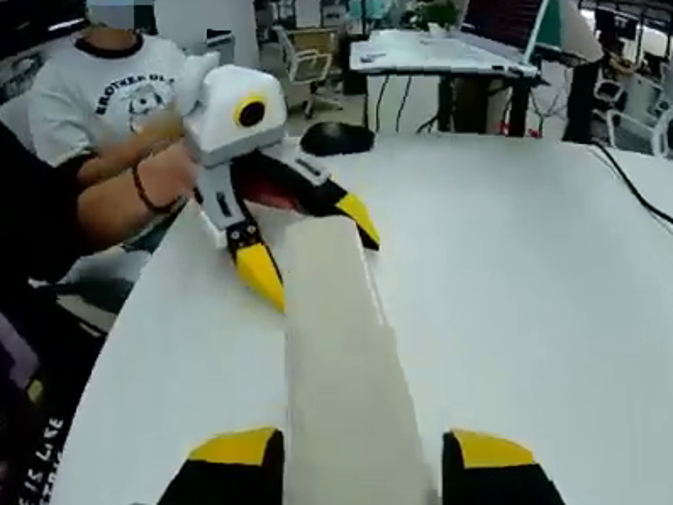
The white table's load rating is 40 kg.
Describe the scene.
A long, pale, flat-sided object extends across a white table, with a gripper's jaws on either side of it in the foreground. At its far end is another white and black gripper, with someone's arm reaching toward it from the left. Behind the table is an office-like room with desks, chairs and cables.
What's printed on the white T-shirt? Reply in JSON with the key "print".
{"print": "dark lettering above a cartoon-like picture"}
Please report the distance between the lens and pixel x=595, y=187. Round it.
0.36 m.
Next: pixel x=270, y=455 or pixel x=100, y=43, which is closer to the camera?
Pixel x=270, y=455.
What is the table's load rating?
The white table's load rating is 40 kg.
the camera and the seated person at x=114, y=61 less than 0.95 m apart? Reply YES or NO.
YES.
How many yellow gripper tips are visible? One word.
Four
